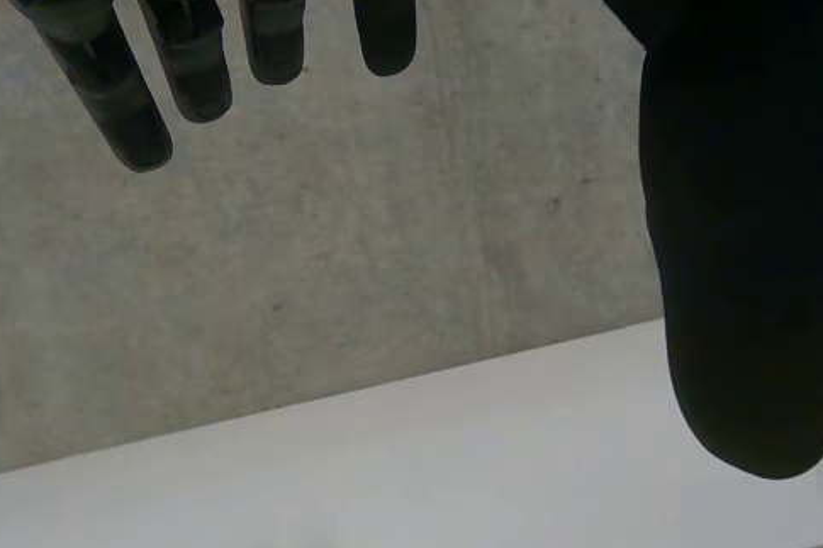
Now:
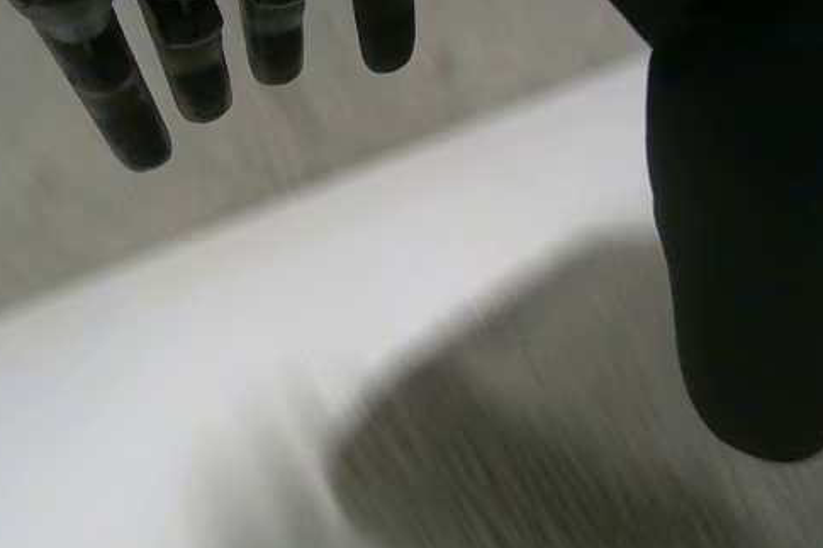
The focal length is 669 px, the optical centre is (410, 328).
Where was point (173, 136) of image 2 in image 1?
[399, 287]
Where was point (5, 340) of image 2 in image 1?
[216, 451]
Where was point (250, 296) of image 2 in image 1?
[479, 452]
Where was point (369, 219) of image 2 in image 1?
[592, 395]
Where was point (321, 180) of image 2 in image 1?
[522, 349]
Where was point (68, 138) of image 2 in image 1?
[308, 275]
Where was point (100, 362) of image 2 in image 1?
[326, 492]
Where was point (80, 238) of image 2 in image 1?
[294, 366]
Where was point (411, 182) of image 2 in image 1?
[628, 365]
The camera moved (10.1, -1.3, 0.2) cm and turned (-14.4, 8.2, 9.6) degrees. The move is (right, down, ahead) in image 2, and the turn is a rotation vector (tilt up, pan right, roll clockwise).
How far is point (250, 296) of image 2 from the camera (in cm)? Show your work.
Match in image 1: (479, 452)
Lens distortion: small
Without the rotation = (479, 452) rotated by (14.4, -8.2, -9.6) degrees = (388, 278)
Shift in x = 388 - 250 = 138 px
Pixels from centre = 388 - 410 = -22 px
Depth = (focal length · move right - pixels from centre · move ahead) / shift = (669 · 10.1 - (-22) · 0.2) / 138 = (6756.9 - (-4.4)) / 138 = 6761.3 / 138 = 49.0 cm
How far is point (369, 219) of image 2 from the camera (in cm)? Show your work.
Match in image 1: (592, 395)
Lens distortion: small
Without the rotation = (592, 395) rotated by (14.4, -8.2, -9.6) degrees = (488, 204)
Shift in x = 488 - 369 = 119 px
Pixels from centre = 488 - 410 = 78 px
Depth = (focal length · move right - pixels from centre · move ahead) / shift = (669 · 10.1 - 78 · 0.2) / 119 = (6756.9 - 15.6) / 119 = 6741.3 / 119 = 56.6 cm
